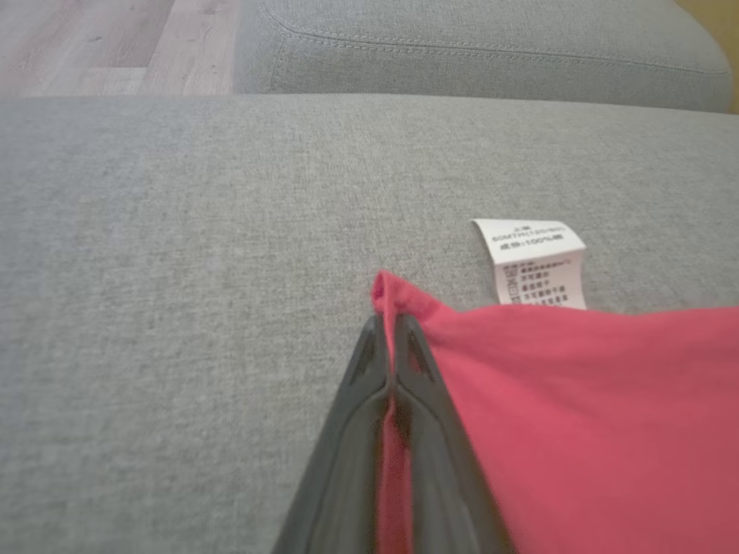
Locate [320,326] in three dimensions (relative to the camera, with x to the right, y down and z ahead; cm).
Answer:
(-1.3, 1.4, 10.3)

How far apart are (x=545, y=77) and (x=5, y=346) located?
0.415 m

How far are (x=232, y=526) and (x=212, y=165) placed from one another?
0.120 metres

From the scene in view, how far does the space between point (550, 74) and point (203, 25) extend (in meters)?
1.042

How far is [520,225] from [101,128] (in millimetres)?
169

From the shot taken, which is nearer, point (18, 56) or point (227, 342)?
point (227, 342)

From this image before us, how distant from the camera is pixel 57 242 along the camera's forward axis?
0.118 metres

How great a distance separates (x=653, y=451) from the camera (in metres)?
0.088

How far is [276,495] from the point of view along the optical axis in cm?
7.7

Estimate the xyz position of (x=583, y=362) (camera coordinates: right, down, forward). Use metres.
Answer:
(0.061, 0.024, 0.102)

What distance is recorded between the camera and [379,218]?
5.14 inches

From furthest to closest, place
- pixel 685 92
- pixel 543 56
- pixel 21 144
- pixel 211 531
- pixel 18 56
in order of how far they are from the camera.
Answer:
pixel 18 56, pixel 685 92, pixel 543 56, pixel 21 144, pixel 211 531

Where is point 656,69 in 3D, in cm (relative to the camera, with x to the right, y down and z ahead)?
(29.3, -21.3, 36.6)

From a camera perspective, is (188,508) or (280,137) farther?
(280,137)

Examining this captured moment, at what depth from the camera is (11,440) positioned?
0.269 feet

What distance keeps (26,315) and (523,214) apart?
6.13 inches

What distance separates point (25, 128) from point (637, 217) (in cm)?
24.8

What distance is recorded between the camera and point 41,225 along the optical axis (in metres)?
0.122

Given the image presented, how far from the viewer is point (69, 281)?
0.109m

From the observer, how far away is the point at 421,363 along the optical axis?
0.288 ft

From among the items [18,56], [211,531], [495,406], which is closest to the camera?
[211,531]

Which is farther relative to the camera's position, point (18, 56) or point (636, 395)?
point (18, 56)

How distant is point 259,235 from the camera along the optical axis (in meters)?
0.123
